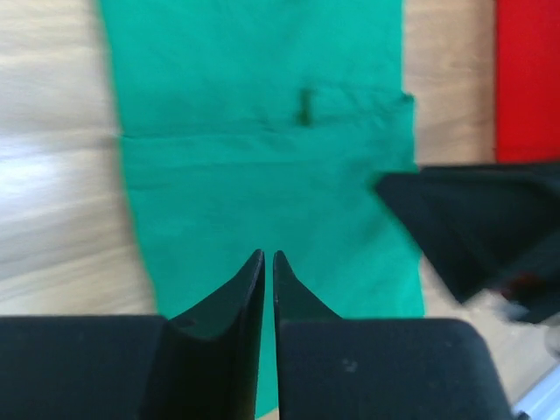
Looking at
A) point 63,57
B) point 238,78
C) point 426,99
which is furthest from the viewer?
point 426,99

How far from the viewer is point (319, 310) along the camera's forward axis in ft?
0.269

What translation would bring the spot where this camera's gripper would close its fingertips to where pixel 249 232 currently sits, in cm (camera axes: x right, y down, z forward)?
(-1.6, -0.7, 8.3)

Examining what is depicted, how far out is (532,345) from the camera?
481mm

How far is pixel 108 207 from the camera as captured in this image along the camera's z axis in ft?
0.621

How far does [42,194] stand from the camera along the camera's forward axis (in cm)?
17.3

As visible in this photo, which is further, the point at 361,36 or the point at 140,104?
the point at 361,36

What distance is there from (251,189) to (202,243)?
4.7cm

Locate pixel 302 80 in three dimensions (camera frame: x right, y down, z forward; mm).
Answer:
(14, -91, 233)

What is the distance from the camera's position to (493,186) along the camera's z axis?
149mm

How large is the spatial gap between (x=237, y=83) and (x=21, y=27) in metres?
0.108

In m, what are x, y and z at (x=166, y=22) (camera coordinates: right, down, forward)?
(-0.064, -0.105, 0.186)

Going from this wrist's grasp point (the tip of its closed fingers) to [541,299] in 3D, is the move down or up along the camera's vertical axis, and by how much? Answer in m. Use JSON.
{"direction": "down", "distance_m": 0.019}

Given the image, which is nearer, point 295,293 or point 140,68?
point 295,293

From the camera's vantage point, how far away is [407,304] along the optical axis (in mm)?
316

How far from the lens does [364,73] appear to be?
0.258 m

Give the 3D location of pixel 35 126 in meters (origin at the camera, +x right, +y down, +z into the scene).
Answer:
(-0.122, -0.043, 0.167)

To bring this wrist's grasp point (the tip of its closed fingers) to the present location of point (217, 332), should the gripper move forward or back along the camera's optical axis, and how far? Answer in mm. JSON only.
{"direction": "back", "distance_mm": 87}

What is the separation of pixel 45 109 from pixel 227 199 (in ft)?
0.347

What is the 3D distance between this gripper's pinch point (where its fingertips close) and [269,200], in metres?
0.090

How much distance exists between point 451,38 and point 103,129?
11.65 inches

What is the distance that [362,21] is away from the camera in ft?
0.817

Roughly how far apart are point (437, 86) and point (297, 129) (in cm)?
15.6

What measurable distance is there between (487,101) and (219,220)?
0.986ft

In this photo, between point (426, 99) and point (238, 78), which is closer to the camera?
point (238, 78)

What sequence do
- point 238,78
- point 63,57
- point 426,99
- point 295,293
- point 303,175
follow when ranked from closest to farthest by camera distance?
point 295,293 < point 63,57 < point 238,78 < point 303,175 < point 426,99

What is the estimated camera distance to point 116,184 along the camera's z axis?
18.9cm
